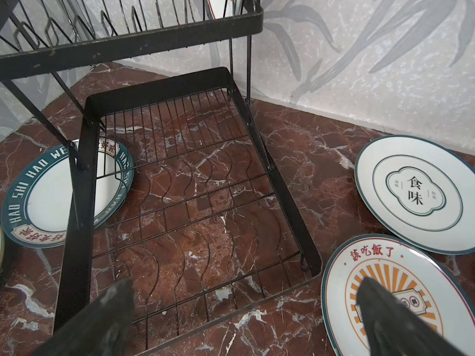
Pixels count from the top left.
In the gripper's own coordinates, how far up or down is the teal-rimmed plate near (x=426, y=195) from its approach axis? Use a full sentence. The TCP, moving up or down in the end effector's frame to center on the teal-rimmed plate near (x=426, y=195), needs to go 12.8 cm down.
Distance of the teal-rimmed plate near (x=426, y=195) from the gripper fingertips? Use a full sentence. The teal-rimmed plate near (x=426, y=195) lies roughly 40.6 cm from the fingertips.
